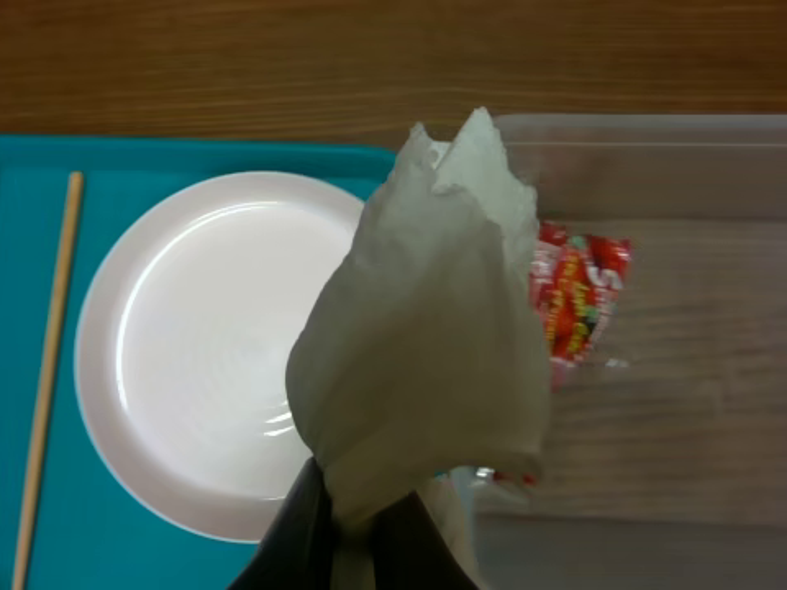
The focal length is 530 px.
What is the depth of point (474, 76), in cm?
30.5
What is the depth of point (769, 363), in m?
0.275
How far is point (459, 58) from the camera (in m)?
0.307
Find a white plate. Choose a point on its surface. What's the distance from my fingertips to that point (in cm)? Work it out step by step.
Where the fingertips would meet: pixel (349, 488), depth ≈ 9.5 cm
White plate: pixel (215, 269), depth ≈ 28.6 cm
Ahead = object depth − fingertip depth = 28.6 − 9.5 = 19.1 cm
Right of the fingertips ≈ -7.2 cm
Down from the fingertips ≈ -4.7 cm
Straight-line distance = √(ahead² + right² + down²) = √(19.1² + (-7.2)² + (-4.7)²) = 20.9 cm
